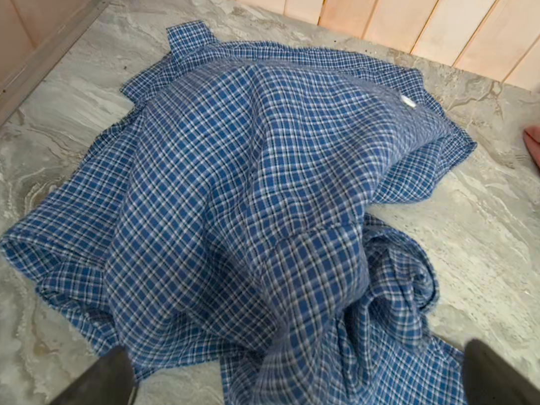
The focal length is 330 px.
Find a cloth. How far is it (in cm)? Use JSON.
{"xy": [204, 247], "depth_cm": 17.6}
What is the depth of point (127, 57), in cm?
34.1
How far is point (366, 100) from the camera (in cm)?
20.2
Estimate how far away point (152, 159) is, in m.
0.18
